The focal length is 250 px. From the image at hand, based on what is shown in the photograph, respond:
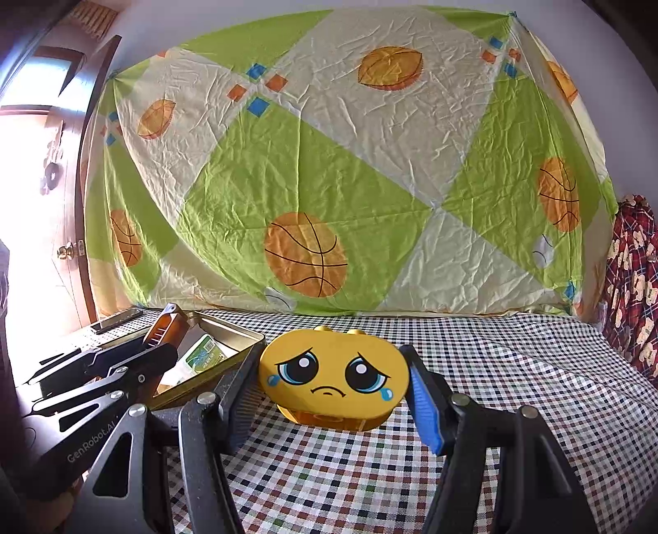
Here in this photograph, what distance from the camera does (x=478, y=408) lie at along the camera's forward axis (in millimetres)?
65

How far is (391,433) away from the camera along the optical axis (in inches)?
7.95

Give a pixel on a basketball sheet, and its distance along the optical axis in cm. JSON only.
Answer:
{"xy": [329, 164], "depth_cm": 40.8}

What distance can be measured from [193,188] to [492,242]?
1.977 feet

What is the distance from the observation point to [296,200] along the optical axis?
0.430 meters

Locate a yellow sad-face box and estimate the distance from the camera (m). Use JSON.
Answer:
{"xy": [333, 378], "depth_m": 0.094}

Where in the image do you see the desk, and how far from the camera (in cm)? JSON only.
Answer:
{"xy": [514, 369], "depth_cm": 26.3}

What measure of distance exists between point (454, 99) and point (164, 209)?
660 millimetres

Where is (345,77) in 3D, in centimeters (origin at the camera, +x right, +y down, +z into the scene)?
(2.5, -39.0, 36.3)

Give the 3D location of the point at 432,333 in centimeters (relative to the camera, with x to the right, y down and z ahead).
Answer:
(16.9, 8.6, 39.8)

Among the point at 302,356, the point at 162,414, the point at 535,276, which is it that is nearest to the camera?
the point at 162,414

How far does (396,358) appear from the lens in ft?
0.324

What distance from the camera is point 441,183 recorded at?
1.273 ft

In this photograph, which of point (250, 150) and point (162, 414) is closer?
point (162, 414)

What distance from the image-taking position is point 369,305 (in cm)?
46.6

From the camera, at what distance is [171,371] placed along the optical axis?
0.239m

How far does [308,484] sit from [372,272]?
35.4 cm

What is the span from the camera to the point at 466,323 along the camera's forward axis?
0.410m

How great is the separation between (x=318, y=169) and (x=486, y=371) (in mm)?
413

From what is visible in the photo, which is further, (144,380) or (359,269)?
(359,269)
